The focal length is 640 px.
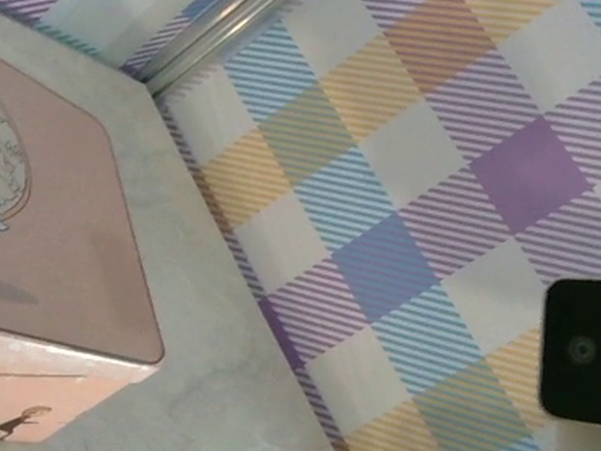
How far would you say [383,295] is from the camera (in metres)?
0.67

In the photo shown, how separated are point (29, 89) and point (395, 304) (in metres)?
0.42

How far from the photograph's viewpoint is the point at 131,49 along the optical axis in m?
0.75

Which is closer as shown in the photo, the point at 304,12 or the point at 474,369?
the point at 474,369

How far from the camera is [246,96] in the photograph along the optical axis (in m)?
0.76

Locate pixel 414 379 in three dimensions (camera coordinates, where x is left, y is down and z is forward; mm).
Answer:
(-119, 161, 649)

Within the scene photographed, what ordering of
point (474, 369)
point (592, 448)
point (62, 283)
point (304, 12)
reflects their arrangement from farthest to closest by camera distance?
point (304, 12) > point (474, 369) > point (62, 283) > point (592, 448)

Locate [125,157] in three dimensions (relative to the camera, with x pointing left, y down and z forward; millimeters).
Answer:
(160, -62, 606)

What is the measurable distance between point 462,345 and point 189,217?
30.4 cm

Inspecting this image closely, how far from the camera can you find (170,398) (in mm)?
450

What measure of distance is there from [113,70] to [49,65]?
0.11 m

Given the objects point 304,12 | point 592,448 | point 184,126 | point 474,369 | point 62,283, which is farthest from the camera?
point 184,126

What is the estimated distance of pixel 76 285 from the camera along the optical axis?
29.7 cm

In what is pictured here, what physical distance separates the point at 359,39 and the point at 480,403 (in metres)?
0.41

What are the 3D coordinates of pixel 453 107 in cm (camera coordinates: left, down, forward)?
(-16.1, -12.3, 66.2)

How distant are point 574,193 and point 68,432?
0.49 meters

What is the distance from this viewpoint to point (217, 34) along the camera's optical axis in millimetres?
753

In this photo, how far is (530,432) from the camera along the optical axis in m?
0.60

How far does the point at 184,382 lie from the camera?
1.553 feet

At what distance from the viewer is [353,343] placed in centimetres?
67.9

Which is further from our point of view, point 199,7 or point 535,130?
point 199,7

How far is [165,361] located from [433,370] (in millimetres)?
297

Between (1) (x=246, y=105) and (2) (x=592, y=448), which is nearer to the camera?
(2) (x=592, y=448)
